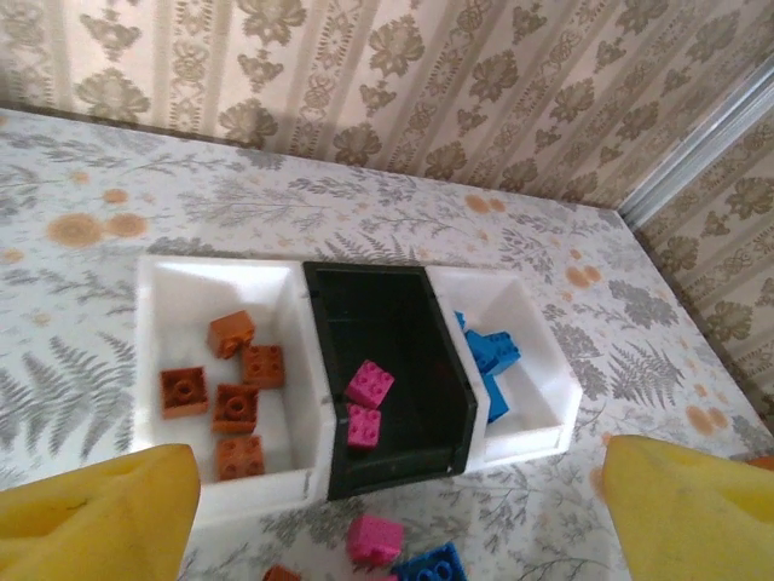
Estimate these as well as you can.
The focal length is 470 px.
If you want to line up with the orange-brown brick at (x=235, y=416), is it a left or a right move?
The answer is left.
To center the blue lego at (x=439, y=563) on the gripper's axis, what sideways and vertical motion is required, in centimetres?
The alignment correction needed for the blue lego at (x=439, y=563) in the end effector's frame is 3.3 centimetres right and 25.8 centimetres down.
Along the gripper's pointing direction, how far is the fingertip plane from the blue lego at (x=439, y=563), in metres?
Around 0.152 metres forward.
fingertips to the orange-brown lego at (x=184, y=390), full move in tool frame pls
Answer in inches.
The TCP reaches the orange-brown lego at (x=184, y=390) after a tool-frame translation of 6.2 inches left, 5.8 inches down and 8.3 inches forward.
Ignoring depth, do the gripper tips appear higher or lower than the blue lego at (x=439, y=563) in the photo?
The gripper tips are higher in the photo.
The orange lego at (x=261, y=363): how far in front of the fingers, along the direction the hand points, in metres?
Around 0.250 metres to go.
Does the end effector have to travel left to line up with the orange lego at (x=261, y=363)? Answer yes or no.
yes
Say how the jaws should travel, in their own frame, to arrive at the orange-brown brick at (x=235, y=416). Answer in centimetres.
You'd move 11.9 centimetres left, 16.6 centimetres down and 20.5 centimetres forward.
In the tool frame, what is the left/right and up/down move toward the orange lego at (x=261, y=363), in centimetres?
The in-plane displacement from the gripper axis to the orange lego at (x=261, y=363) amounts to 10.8 centimetres left and 14.9 centimetres down.
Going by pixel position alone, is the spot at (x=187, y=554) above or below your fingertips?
The spot at (x=187, y=554) appears below the fingertips in the camera image.
